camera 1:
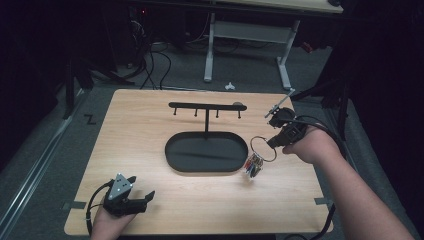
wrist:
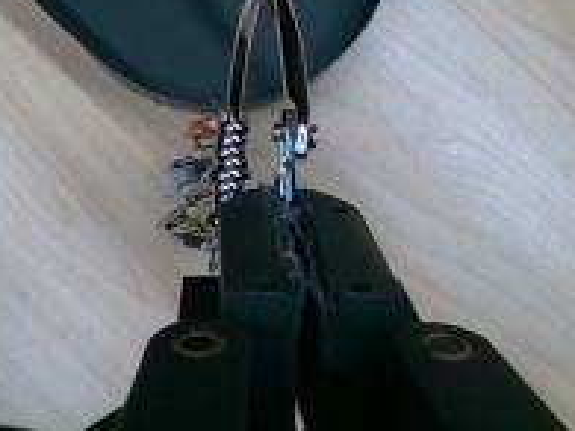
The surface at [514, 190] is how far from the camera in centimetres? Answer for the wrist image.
31.6 cm
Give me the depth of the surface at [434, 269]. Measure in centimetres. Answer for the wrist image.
31.2 cm
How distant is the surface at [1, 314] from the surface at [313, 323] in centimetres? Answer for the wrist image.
24.4 cm
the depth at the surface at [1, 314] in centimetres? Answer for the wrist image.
28.8 cm
